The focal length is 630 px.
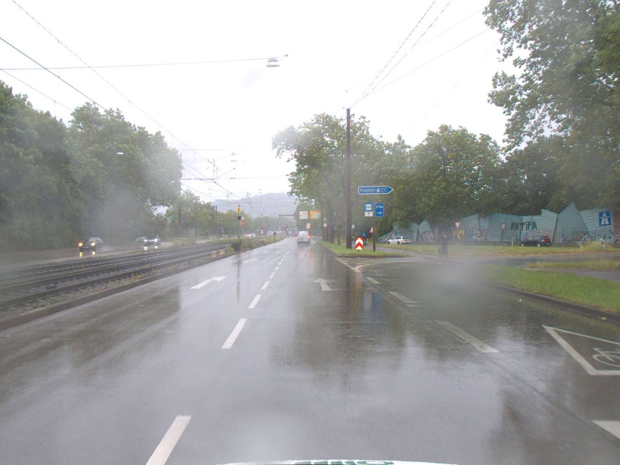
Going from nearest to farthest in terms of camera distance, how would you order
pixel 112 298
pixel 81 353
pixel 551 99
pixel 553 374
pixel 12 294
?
pixel 553 374, pixel 81 353, pixel 112 298, pixel 12 294, pixel 551 99

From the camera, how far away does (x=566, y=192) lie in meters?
79.0

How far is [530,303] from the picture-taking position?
54.9 ft

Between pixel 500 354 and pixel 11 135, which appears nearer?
pixel 500 354

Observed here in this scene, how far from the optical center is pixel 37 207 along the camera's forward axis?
62970 millimetres

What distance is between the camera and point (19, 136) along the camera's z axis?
5876cm

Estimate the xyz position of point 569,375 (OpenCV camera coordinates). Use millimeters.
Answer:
(2904, 1526, 6995)

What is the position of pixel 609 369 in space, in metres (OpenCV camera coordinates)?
(3.55, 1.55, 7.41)

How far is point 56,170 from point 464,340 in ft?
219

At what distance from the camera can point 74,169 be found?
228 feet

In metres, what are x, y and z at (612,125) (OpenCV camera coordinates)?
(14.33, -4.83, 29.53)

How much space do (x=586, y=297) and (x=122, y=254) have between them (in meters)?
34.4

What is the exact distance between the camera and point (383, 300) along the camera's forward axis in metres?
44.8

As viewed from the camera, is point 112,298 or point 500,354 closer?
point 500,354

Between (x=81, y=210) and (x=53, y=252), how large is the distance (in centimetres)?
1580

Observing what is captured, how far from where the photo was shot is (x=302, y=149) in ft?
208

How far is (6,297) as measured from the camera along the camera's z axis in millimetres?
14966

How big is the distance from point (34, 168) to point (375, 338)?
36.0 metres

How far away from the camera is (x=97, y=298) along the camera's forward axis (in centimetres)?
1393

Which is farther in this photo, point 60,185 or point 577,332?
point 60,185

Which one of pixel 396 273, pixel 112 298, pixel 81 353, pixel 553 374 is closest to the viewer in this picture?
pixel 553 374

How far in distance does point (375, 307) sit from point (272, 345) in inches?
1451

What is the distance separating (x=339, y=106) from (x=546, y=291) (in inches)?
1194
